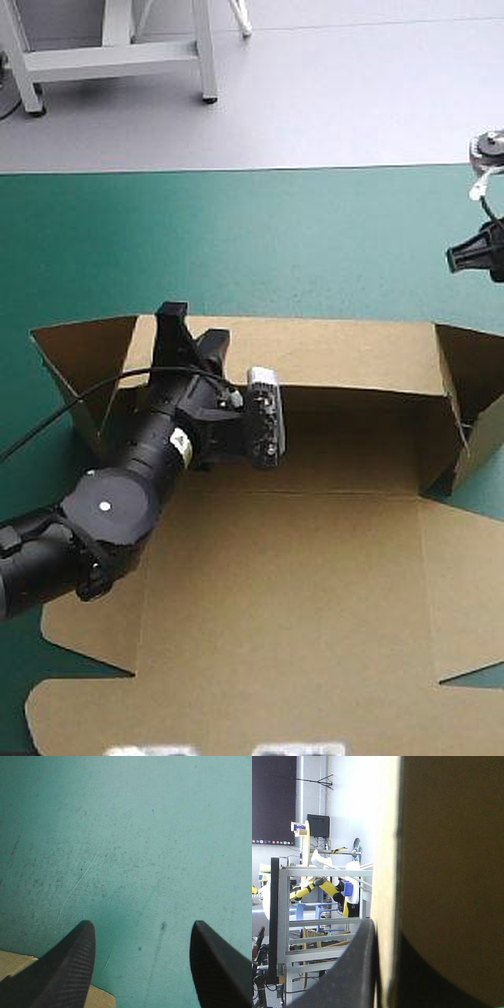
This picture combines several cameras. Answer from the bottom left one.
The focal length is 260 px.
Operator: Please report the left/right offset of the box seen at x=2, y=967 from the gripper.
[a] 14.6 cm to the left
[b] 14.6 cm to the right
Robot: [a]
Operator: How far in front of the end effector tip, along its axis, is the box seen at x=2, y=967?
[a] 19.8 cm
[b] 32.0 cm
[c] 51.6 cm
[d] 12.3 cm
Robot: [d]
